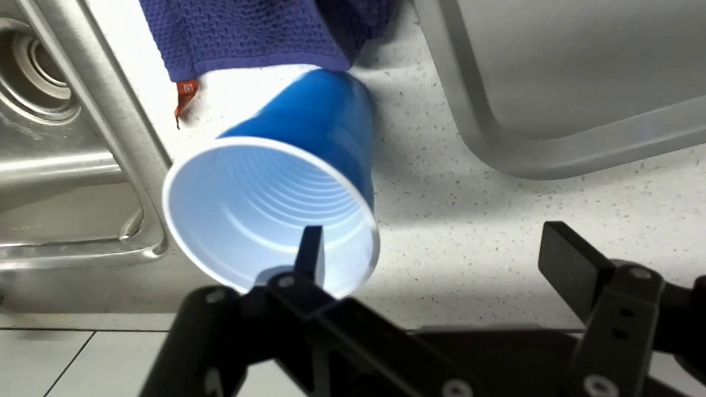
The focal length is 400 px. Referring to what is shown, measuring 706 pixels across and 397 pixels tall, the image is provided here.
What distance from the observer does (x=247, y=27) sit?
0.740 ft

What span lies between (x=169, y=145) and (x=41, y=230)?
0.774 ft

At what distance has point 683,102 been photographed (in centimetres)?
22.3

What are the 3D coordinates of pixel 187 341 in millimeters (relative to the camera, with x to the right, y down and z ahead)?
(-38, 33, 90)

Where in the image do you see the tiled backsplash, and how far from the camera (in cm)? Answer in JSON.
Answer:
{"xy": [49, 359], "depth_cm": 45.1}

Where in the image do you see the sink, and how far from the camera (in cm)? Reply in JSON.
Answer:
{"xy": [118, 105], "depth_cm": 28.0}

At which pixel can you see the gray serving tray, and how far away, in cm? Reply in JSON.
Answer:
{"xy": [579, 71], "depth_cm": 22.2}

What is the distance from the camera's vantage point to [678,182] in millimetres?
254

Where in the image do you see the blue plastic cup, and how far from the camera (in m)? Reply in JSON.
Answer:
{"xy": [275, 187], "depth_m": 0.209}

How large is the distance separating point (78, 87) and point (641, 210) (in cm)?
39.2

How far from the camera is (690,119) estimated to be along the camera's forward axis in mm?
219

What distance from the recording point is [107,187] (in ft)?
1.50

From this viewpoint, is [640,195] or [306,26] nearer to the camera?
[306,26]

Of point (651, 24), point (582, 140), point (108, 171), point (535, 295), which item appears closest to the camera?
point (651, 24)

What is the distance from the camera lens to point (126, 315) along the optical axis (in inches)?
17.35

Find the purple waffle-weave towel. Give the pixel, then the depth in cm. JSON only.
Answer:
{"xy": [265, 39], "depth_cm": 23.2}

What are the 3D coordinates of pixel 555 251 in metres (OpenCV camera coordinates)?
(0.073, 0.021, 0.148)

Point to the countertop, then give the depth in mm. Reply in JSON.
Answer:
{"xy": [469, 220], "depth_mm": 295}

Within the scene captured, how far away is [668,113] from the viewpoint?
225 mm

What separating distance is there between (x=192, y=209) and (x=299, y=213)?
54mm

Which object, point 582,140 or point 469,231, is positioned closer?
point 582,140

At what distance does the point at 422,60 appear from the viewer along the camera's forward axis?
9.15 inches

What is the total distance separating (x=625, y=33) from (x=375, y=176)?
0.536ft
